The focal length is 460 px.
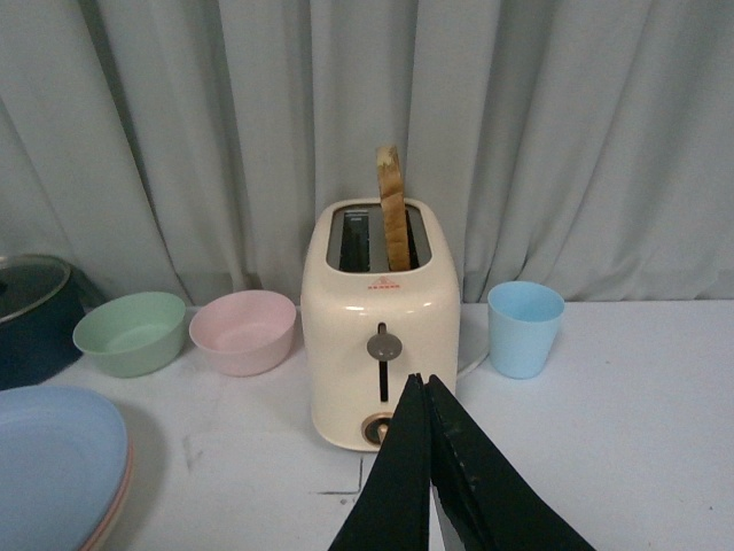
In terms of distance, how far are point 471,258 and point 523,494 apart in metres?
0.499

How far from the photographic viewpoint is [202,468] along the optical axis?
397 mm

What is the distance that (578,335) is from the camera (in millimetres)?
540

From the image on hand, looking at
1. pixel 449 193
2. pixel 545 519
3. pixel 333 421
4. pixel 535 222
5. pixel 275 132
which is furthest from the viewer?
pixel 535 222

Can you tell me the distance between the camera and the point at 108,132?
460mm

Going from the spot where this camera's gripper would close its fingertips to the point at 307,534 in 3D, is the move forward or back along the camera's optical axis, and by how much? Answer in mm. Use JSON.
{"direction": "forward", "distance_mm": 241}

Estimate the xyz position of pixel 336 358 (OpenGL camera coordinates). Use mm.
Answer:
(-24, -59, -346)

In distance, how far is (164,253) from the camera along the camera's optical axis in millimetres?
555

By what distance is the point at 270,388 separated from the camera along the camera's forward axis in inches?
18.83

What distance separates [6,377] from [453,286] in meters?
0.469

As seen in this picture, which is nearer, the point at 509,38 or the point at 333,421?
the point at 333,421

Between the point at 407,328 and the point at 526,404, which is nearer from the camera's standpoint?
the point at 407,328

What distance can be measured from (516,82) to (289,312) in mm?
346

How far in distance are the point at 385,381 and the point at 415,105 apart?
26.3 cm

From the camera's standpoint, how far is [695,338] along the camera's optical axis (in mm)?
530

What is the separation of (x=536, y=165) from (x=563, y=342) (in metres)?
0.208

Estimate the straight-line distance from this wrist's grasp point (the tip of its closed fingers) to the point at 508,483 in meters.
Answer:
0.037

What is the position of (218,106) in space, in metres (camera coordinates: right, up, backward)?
(-0.149, 0.174, -0.452)

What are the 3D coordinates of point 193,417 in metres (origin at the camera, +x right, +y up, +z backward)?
(-0.172, -0.134, -0.449)

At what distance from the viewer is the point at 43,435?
1.375ft

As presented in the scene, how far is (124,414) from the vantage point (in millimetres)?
457

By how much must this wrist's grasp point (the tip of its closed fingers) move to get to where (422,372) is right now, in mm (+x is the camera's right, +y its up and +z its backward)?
(34, -48, -252)

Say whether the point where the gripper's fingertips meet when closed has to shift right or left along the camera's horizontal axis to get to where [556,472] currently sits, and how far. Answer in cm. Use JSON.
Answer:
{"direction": "right", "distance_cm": 15.4}

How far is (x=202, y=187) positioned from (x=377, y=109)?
8.05 inches

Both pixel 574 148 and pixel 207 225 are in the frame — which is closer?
pixel 574 148

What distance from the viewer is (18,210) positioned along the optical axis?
20.78 inches

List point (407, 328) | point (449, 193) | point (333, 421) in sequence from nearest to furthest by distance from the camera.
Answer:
point (407, 328), point (333, 421), point (449, 193)
